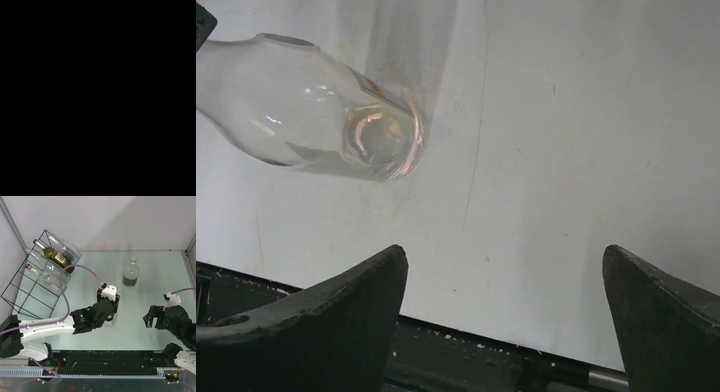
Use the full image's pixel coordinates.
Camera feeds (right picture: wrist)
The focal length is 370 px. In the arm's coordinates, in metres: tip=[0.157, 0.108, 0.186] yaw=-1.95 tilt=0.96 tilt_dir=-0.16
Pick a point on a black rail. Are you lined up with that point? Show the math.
Black rail: pixel (480, 354)
Spot straight below the gripper: (568, 236)
Gap right in the image ≈ -0.081 m
Gap up in the image ≈ -0.109 m
Image right, in the arm's axes = (cos(yaw), sin(yaw)) = (cos(-1.95), sin(-1.95)) = (-0.370, -0.929)
Image up, in the arm's axes = (-sin(yaw), cos(yaw)) = (0.929, -0.370)
Move = gap right × image right + gap up × image up = -0.081 × (-0.370, -0.929) + (-0.109) × (0.929, -0.370) = (-0.071, 0.116) m
Goal = tip + move = (0.157, 0.108) + (-0.071, 0.116) = (0.086, 0.224) m
Distance to move = √((-0.071)² + 0.116²) = 0.136 m
Lined up (within 0.02 m)? 0.136 ≥ 0.02, so no
